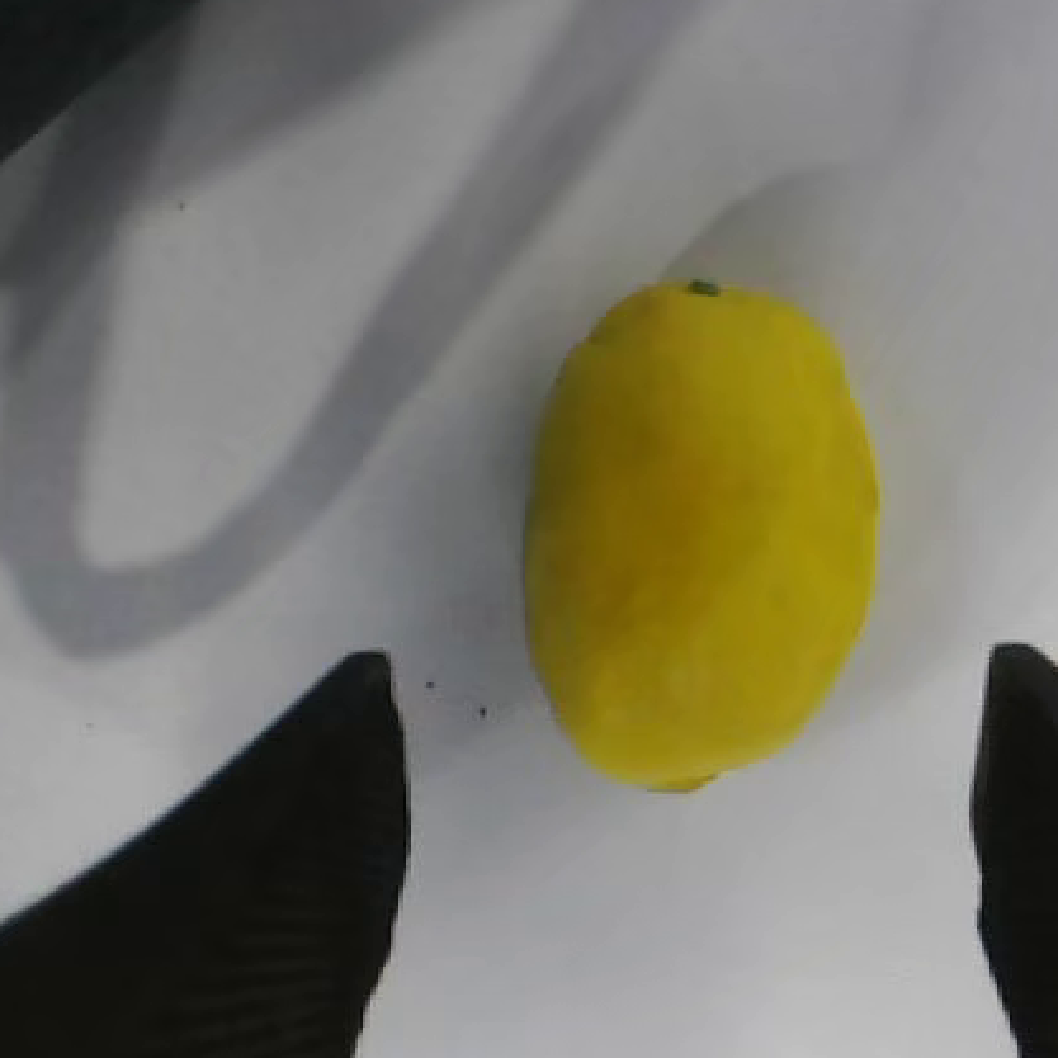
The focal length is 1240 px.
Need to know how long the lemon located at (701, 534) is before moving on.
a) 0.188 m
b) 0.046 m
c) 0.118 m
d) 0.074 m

d

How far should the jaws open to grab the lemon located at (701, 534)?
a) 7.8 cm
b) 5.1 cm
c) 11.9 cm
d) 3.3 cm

b

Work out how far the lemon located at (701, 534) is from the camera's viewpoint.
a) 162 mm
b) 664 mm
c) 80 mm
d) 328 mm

a

